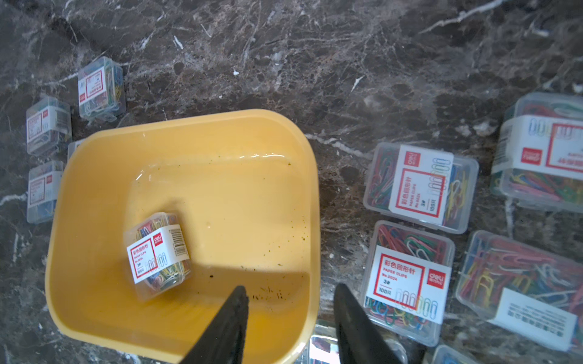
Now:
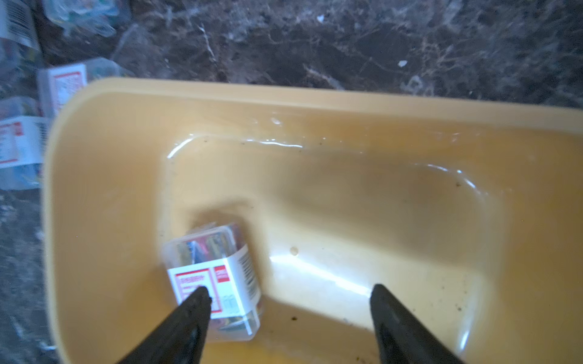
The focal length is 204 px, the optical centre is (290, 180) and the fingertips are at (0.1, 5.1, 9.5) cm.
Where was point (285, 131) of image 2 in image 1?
[200, 152]
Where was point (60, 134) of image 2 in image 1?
[71, 163]
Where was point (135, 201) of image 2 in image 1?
[111, 208]
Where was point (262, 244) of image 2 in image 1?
[190, 226]
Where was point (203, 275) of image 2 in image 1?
[147, 244]
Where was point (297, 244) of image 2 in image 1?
[209, 220]
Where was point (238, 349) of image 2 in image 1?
[172, 305]
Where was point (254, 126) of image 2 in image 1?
[183, 152]
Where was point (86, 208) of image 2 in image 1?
[79, 208]
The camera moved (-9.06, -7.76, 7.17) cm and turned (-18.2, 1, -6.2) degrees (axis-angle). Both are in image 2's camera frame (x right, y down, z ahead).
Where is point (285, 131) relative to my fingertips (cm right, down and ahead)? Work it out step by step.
In image 1: (200, 152)
Lens distortion: small
With the camera's turn undone = (200, 152) rotated by (18.2, -1, 6.2) degrees = (193, 68)
Disparity in x = 193 − 285 = -92 px
Pixels from centre = 193 − 290 = -97 px
Depth = (focal length × move right − pixels from centre × move ahead) / disparity = (204 × (-9.06) − (-97) × 7.17) / (-92) = (-1848.24 − (-695.49)) / (-92) = -1152.75 / (-92) = 12.5 cm
Right of the camera ≈ -0.3 cm
Down from the camera ≈ -2.8 cm
Offset = (right, down, depth) − fingertips = (-0.3, -2.8, 12.5) − (0.1, 5.1, 9.5) = (-0.4, -7.9, 3.0) cm
Between the fingers? no
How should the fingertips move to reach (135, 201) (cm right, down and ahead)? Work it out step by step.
In image 1: (111, 208)
Lens distortion: small
With the camera's turn undone = (111, 208) rotated by (18.2, -1, 6.2) degrees = (102, 122)
Disparity in y = 122 − 201 = -79 px
Pixels from centre = 122 − 180 = -58 px
Depth = (focal length × move down − pixels from centre × move ahead) / disparity = (204 × (-7.76) − (-58) × 7.17) / (-79) = (-1583.04 − (-415.86)) / (-79) = -1167.18 / (-79) = 14.8 cm
Right of the camera = (x − centre x) × depth / focal length = (135 − 290) × 14.8 / 204 = -11.2 cm
Down from the camera = (y − centre y) × depth / focal length = (201 − 180) × 14.8 / 204 = 1.5 cm
Offset = (right, down, depth) − fingertips = (-11.2, 1.5, 14.8) − (0.1, 5.1, 9.5) = (-11.3, -3.6, 5.3) cm
Between the fingers? no
